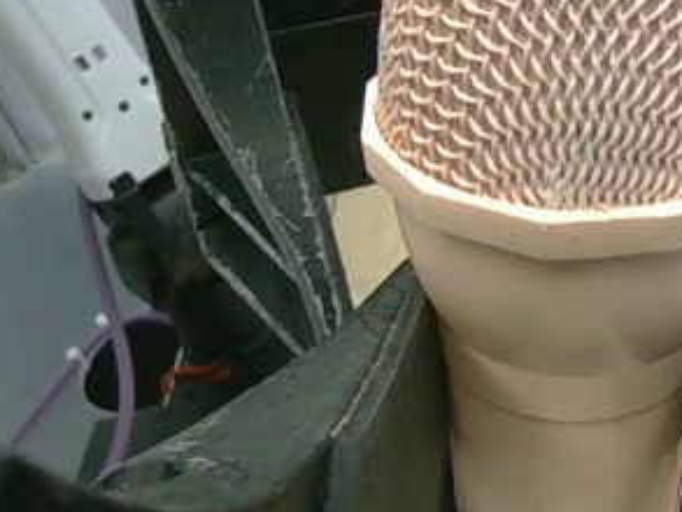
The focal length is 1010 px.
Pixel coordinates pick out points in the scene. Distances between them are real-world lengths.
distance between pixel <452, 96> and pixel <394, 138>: 1.0 cm
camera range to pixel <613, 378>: 11.2 cm
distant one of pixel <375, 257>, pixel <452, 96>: pixel <375, 257>
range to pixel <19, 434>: 68.7 cm
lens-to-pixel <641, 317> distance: 10.4 cm
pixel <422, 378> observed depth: 11.2 cm
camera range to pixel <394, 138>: 10.5 cm
